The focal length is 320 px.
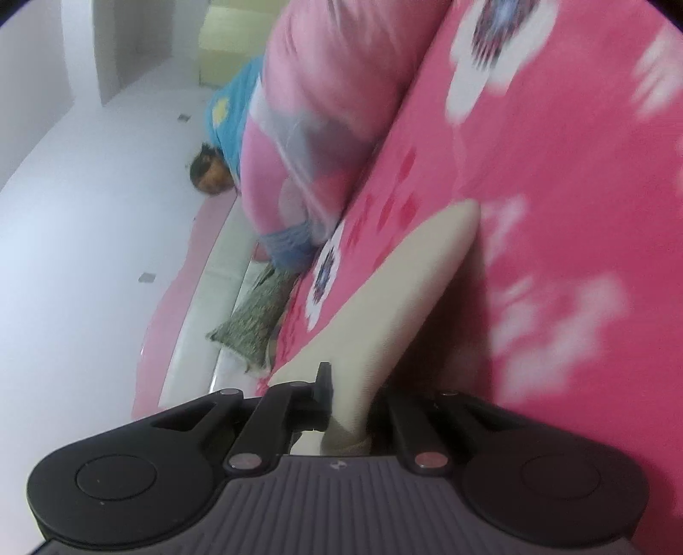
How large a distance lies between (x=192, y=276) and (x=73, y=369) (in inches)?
29.23

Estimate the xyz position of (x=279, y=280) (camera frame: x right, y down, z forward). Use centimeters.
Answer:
(-20.2, -5.0, 106.1)

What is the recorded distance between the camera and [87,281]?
118.9 cm

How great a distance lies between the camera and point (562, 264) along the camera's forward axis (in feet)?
0.34

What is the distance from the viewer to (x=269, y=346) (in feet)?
3.32

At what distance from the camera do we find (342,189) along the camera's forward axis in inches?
23.75

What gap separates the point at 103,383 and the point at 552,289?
1518 millimetres

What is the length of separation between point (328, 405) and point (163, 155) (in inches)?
78.03

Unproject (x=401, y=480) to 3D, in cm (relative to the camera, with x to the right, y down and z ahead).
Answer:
(1.2, 3.5, 5.3)

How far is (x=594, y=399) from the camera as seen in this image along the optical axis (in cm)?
7.3

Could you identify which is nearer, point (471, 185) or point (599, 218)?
point (599, 218)

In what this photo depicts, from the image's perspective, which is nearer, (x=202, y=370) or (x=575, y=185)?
(x=575, y=185)

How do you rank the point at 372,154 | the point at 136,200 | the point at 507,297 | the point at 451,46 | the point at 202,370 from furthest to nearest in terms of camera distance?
the point at 136,200 → the point at 202,370 → the point at 372,154 → the point at 451,46 → the point at 507,297

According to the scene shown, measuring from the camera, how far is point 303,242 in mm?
796

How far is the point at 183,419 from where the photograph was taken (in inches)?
2.77

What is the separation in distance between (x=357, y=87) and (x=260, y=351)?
2.715ft

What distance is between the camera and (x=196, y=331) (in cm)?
120.0

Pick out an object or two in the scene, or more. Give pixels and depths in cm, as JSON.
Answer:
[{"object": "cushion", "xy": [256, 316], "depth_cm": 103.3}, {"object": "bedspread", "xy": [555, 171], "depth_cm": 11.5}, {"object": "white wall", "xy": [86, 214], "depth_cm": 128.3}, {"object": "blue cloth", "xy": [233, 111], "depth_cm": 79.6}]
